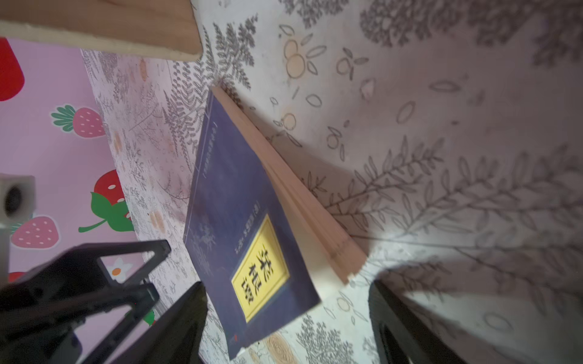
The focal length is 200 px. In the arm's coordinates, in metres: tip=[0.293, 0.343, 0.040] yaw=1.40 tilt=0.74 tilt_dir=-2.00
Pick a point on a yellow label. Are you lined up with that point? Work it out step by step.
Yellow label: pixel (262, 274)
Going straight down, the gripper lands at: (307, 277)
Offset right in the image ≈ -0.037 m
Offset up in the image ≈ -0.021 m
Image right, in the arm's axes = (cos(yaw), sin(yaw)) = (cos(1.40), sin(1.40)) = (0.170, 0.985)
Image up, in the arm's axes = (-sin(yaw), cos(yaw)) = (-0.985, 0.170)
Move = offset right × image right + offset up × image up = -0.037 × (0.170, 0.985) + (-0.021) × (-0.985, 0.170) = (0.014, -0.040) m
Goal = tip + move = (0.293, 0.343) + (0.014, -0.040) = (0.307, 0.303) m
Length of the move = √(0.014² + (-0.040)²) = 0.042 m
Lined up (within 0.02 m)? 0.042 ≥ 0.02, so no
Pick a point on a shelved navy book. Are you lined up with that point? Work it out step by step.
Shelved navy book: pixel (240, 240)
Going straight down, the gripper lands at: (307, 277)
Offset right in the image ≈ -0.063 m
Offset up in the image ≈ -0.008 m (as if seen from straight overhead; perspective puts the point's pixel above the landing spot)
Image right, in the arm's axes = (cos(yaw), sin(yaw)) = (cos(1.40), sin(1.40)) = (0.170, 0.985)
Image up, in the arm's axes = (-sin(yaw), cos(yaw)) = (-0.985, 0.170)
Move = offset right × image right + offset up × image up = -0.063 × (0.170, 0.985) + (-0.008) × (-0.985, 0.170) = (-0.003, -0.063) m
Goal = tip + move = (0.293, 0.343) + (-0.003, -0.063) = (0.290, 0.280) m
Length of the move = √((-0.003)² + (-0.063)²) = 0.063 m
Lined up (within 0.02 m)? 0.063 ≥ 0.02, so no
